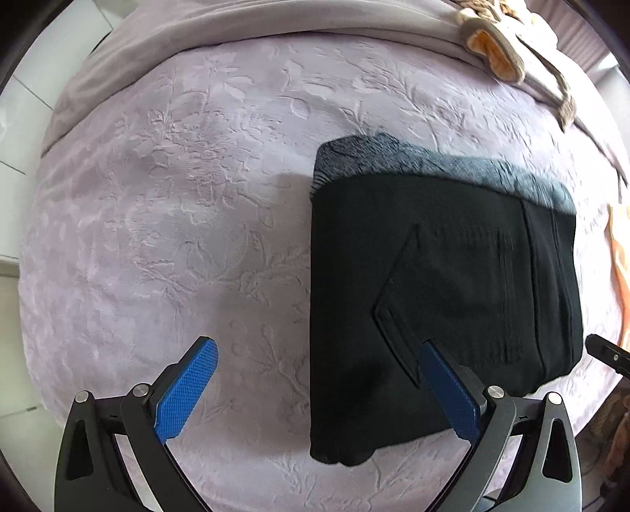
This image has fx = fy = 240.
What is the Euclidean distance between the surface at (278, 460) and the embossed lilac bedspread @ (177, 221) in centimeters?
21.6 cm.
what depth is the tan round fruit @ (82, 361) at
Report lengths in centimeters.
I can't spot any tan round fruit.
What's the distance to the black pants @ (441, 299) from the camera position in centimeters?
12.8 cm.
